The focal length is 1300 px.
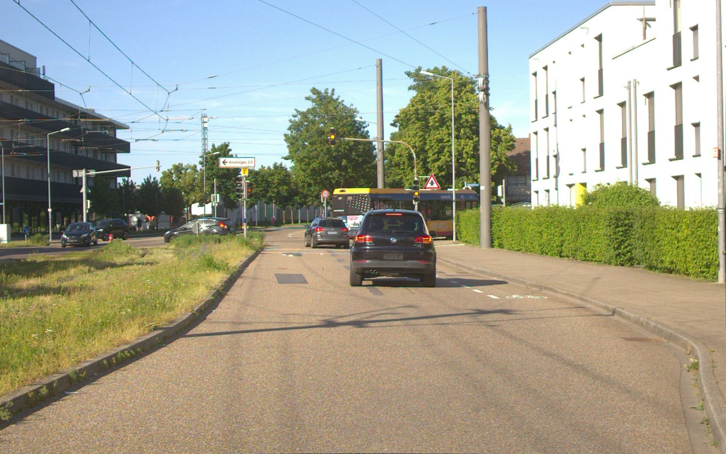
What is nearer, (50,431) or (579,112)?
(50,431)

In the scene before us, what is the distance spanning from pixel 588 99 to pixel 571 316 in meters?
34.9

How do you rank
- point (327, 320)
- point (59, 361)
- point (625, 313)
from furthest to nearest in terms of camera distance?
point (625, 313) > point (327, 320) > point (59, 361)

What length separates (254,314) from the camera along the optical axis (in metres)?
19.2

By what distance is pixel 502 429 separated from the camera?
365 inches

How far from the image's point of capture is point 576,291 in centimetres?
2486

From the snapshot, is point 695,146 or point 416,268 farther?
point 695,146

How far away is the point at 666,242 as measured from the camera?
30.2 m

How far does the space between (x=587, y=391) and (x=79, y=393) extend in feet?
14.4

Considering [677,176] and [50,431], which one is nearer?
[50,431]

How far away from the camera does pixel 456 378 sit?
477 inches

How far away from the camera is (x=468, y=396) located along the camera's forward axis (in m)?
10.9

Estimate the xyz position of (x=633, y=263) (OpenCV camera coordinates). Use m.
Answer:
(7.07, 1.07, 33.63)

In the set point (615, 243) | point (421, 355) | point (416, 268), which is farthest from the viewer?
point (615, 243)

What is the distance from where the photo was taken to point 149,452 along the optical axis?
8155 mm

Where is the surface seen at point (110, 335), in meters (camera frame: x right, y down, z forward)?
(-2.69, 1.21, 13.94)

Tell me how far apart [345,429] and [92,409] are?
2061 mm

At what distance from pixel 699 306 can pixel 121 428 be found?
42.7 feet

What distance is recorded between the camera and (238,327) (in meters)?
17.1

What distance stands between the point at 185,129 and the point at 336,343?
47.9 metres

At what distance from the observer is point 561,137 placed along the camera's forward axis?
5896 cm

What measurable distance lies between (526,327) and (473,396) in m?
6.96

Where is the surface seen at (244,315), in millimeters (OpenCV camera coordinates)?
(-1712, 1360, 19097)
